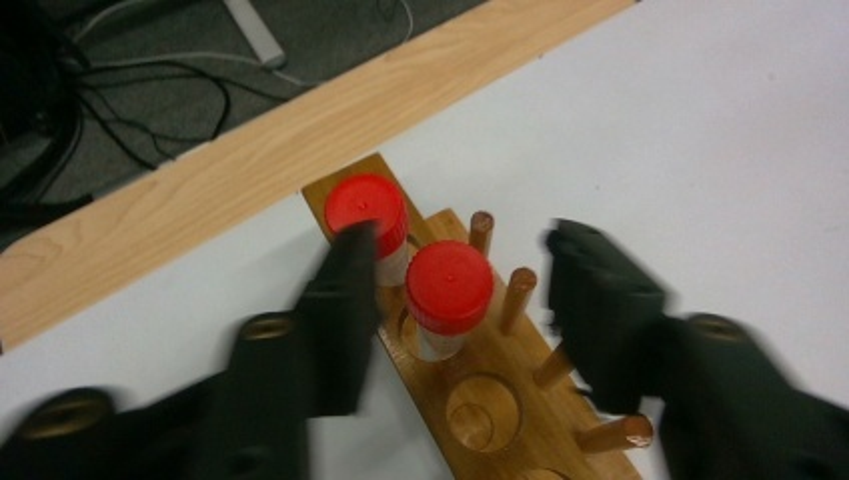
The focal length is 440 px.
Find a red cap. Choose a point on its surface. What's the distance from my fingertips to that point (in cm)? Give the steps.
Where the fingertips would meet: pixel (461, 269), depth ≈ 11.4 cm
Red cap: pixel (449, 273), depth ≈ 9.9 cm
Ahead = object depth - fingertip depth = 9.9 - 11.4 = -1.5 cm
Right of the fingertips ≈ -0.4 cm
Down from the fingertips ≈ 0.0 cm
Straight-line distance = sqrt(ahead^2 + right^2 + down^2) = sqrt((-1.5)^2 + (-0.4)^2 + 0.0^2) = 1.6 cm
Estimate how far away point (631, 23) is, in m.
0.33
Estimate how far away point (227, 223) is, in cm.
29.2
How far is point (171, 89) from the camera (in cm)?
125.1
